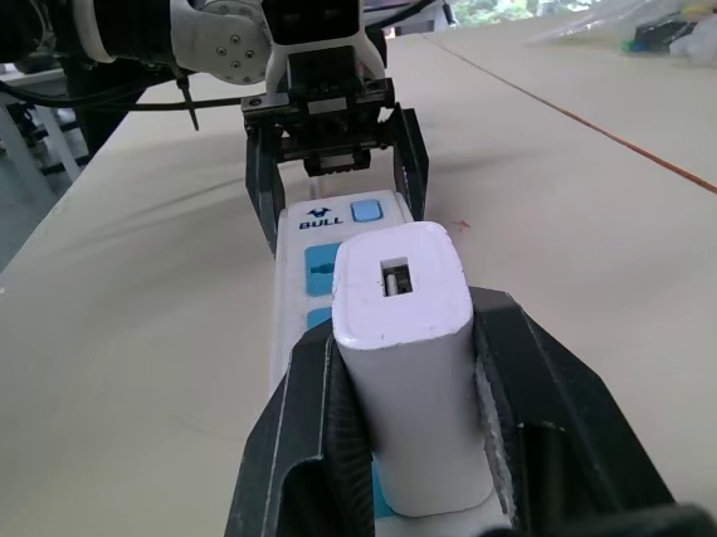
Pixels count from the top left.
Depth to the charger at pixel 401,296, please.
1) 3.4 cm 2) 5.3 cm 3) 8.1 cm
3
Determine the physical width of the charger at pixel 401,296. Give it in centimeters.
1.9 cm
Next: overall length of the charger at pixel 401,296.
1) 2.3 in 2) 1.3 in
1
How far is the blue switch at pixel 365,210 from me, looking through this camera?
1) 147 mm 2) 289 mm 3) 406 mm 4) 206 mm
4
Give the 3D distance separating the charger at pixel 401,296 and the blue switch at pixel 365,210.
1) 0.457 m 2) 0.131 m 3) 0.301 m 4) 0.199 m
2
